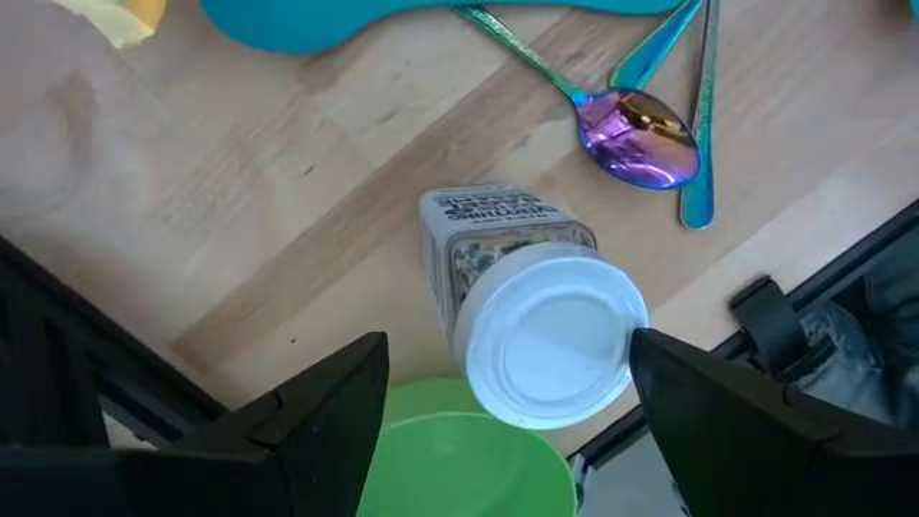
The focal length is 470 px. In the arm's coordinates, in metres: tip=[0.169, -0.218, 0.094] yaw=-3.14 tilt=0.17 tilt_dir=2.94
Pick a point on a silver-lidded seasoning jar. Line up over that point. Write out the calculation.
Silver-lidded seasoning jar: at (483, 220)
Going straight down, the gripper lands at: (506, 344)
Error right in the image ≈ 0.002 m
Error up in the image ≈ 0.020 m
Image right, in the arm's axes = (cos(yaw), sin(yaw)) = (cos(-3.14), sin(-3.14)) = (-1.000, -0.002)
Image up, in the arm's axes = (-sin(yaw), cos(yaw)) = (0.002, -1.000)
Move = error right * image right + error up * image up = 0.002 * (-1.000, -0.002) + 0.020 * (0.002, -1.000) = (-0.002, -0.020) m
Goal = tip + move = (0.169, -0.218) + (-0.002, -0.020) = (0.167, -0.238) m
Distance to move = sqrt((-0.002)^2 + (-0.020)^2) = 0.02010 m
Lined up already (within 0.02 m)? 0.02010 >= 0.02, so no
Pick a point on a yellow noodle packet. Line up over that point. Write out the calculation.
Yellow noodle packet: at (138, 22)
Going straight down, the gripper lands at: (506, 344)
Error right in the image ≈ -0.090 m
Error up in the image ≈ 0.074 m
Image right, in the arm's axes = (cos(yaw), sin(yaw)) = (cos(-3.14), sin(-3.14)) = (-1.000, -0.002)
Image up, in the arm's axes = (-sin(yaw), cos(yaw)) = (0.002, -1.000)
Move = error right * image right + error up * image up = -0.090 * (-1.000, -0.002) + 0.074 * (0.002, -1.000) = (0.090, -0.074) m
Goal = tip + move = (0.169, -0.218) + (0.090, -0.074) = (0.259, -0.292) m
Distance to move = sqrt(0.090^2 + (-0.074)^2) = 0.117 m
Lined up already (within 0.02 m)? 0.117 >= 0.02, so no
